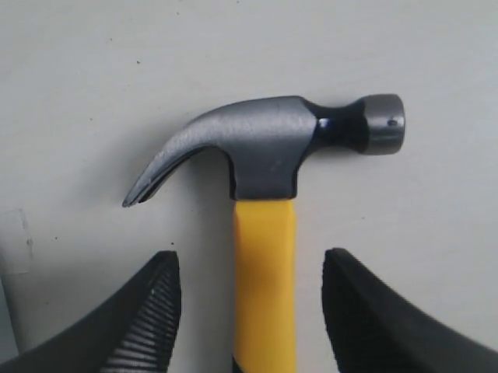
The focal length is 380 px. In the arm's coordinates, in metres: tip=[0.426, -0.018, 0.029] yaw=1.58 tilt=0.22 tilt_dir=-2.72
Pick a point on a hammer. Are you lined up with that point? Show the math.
Hammer: pixel (264, 202)
Spot straight below the gripper: (257, 245)
Error right in the picture ≈ 0.002 m
Error up in the picture ≈ 0.017 m
Picture right, in the arm's axes = (cos(yaw), sin(yaw)) = (cos(1.58), sin(1.58)) = (-0.009, 1.000)
Picture up, in the arm's axes = (-sin(yaw), cos(yaw)) = (-1.000, -0.009)
Move = error right * picture right + error up * picture up = 0.002 * (-0.009, 1.000) + 0.017 * (-1.000, -0.009) = (-0.017, 0.002) m
Target = tip + move = (0.426, -0.018) + (-0.017, 0.002) = (0.409, -0.016) m
Distance to move = sqrt((-0.017)^2 + 0.002^2) = 0.017 m
Lined up (within 0.02 m)? 0.017 < 0.02, so yes
